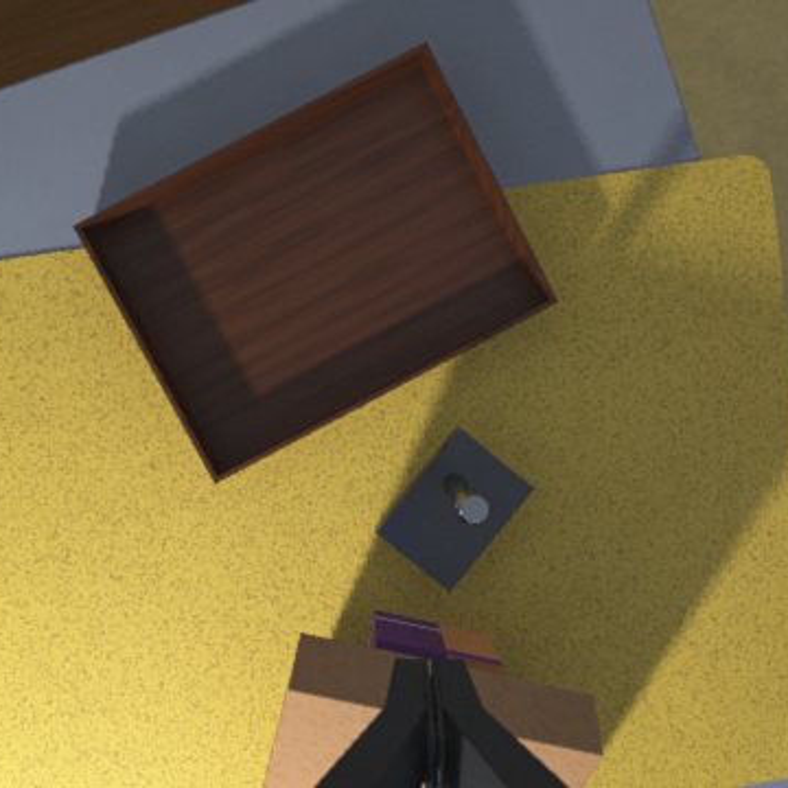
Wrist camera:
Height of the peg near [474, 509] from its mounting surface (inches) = 2.3
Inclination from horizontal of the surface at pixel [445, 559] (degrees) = 0
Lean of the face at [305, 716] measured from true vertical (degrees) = 60
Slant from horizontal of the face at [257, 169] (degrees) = 0
